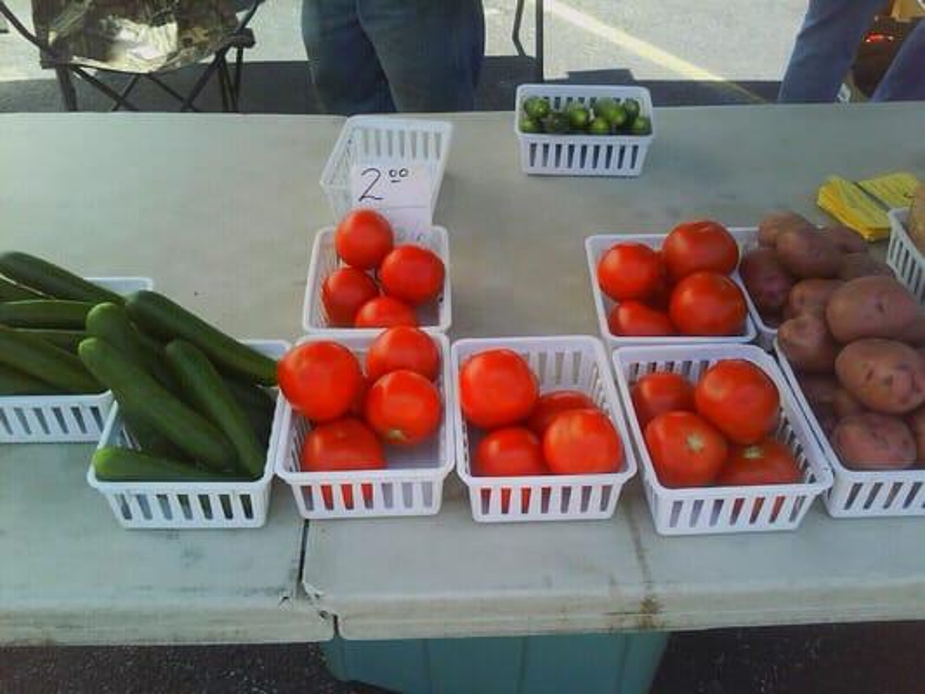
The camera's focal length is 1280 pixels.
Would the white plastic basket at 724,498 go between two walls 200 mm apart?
yes
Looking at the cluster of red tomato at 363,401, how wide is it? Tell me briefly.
The cluster of red tomato at 363,401: about 150 mm.
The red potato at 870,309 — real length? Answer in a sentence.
It measures roughly 83 mm.
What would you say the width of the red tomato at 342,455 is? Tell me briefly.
79 mm wide.
